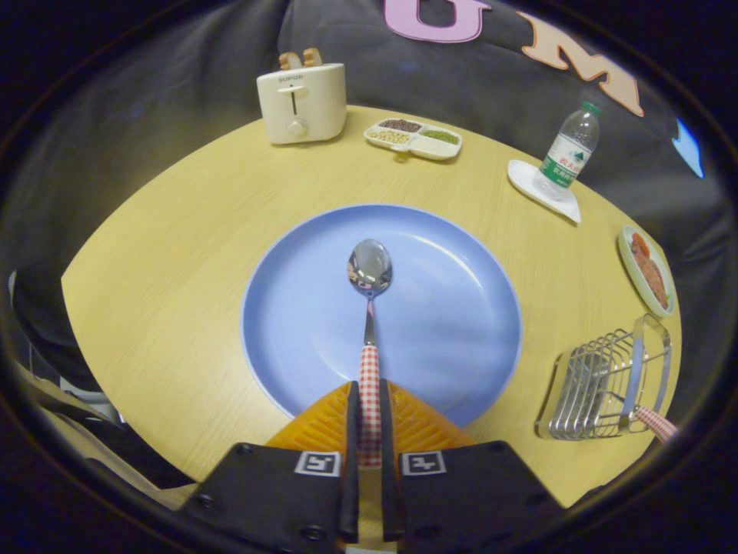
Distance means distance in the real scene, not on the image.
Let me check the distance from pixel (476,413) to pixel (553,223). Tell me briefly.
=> Estimated: 312 mm.
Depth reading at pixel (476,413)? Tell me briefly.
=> The camera is 124 mm from pixel (476,413).
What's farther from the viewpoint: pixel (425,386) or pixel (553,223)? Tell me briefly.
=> Pixel (553,223), by depth.
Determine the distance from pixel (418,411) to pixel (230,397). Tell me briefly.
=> Estimated: 149 mm.
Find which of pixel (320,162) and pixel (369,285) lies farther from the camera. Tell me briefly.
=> The farther one is pixel (320,162).
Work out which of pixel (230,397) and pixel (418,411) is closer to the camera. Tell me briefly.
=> That would be pixel (418,411).
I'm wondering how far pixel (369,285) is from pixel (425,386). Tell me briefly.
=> Somewhere around 97 mm.
